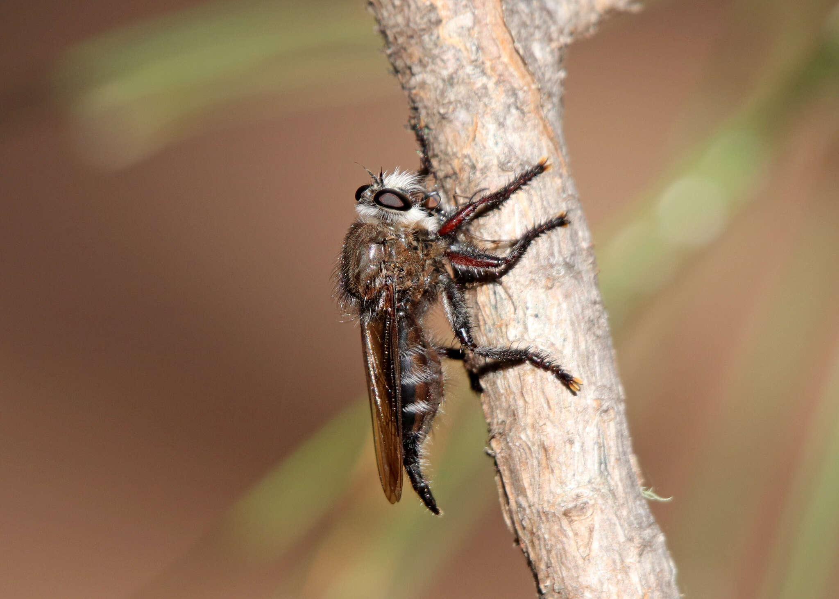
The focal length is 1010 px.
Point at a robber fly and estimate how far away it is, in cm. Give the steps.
Position in the image: (400, 303)
Edge pixels: (397, 501), (417, 132)
Apparent size = sqrt((417 - 397)^2 + (501 - 132)^2) = 370 px
True size ≈ 2.6 cm
Depth = focal length * true size / apparent size = 1010 * 2.6 / 370 = 7.1 cm
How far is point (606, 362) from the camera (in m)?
0.055
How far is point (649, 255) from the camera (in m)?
0.059
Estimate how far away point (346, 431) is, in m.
0.064
